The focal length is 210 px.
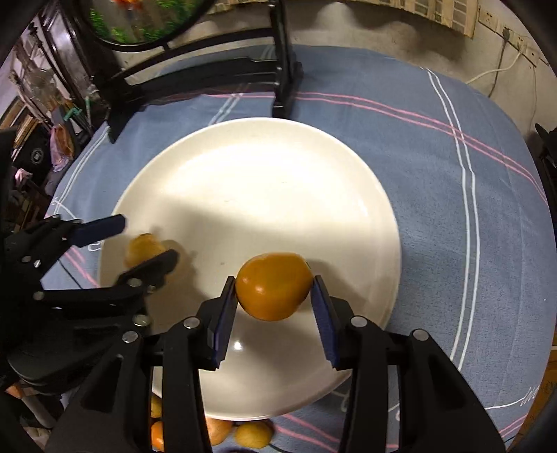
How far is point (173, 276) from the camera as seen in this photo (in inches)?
6.60

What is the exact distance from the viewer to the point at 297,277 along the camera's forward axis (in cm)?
10.4

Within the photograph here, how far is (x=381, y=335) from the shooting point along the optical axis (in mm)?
64

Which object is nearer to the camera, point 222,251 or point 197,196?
point 222,251

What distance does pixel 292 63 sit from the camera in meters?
0.217

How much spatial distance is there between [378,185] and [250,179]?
11.1 centimetres

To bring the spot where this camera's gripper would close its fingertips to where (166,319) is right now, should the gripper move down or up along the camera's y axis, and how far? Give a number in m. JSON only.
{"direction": "down", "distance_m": 0.040}

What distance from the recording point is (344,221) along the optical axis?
15.7 cm

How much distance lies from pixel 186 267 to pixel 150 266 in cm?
4.0

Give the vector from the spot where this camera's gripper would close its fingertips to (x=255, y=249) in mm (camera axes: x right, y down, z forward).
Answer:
(-17, -20, 37)

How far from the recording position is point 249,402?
0.101 m

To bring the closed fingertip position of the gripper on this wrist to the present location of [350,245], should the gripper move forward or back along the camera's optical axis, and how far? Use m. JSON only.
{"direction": "forward", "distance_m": 0.020}

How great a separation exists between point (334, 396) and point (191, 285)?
0.141 meters

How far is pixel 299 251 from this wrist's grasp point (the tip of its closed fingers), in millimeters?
40

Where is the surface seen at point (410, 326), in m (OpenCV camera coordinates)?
(0.099, 0.072, 0.122)

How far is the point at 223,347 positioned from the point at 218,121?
0.265 m

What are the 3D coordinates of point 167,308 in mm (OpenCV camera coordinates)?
(-92, 68, 156)

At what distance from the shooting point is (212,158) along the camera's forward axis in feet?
0.666

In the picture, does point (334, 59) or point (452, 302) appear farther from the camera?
point (334, 59)

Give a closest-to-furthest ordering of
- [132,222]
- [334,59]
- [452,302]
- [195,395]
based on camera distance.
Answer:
[195,395], [452,302], [132,222], [334,59]

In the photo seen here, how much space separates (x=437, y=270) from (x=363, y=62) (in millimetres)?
330

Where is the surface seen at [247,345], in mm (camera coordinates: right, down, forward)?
(-20, 84, 136)

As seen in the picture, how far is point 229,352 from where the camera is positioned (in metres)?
0.135

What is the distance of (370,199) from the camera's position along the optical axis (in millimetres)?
145

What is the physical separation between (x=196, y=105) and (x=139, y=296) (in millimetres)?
291

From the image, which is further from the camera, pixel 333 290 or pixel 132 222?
pixel 132 222

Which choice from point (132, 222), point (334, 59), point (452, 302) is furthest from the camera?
point (334, 59)
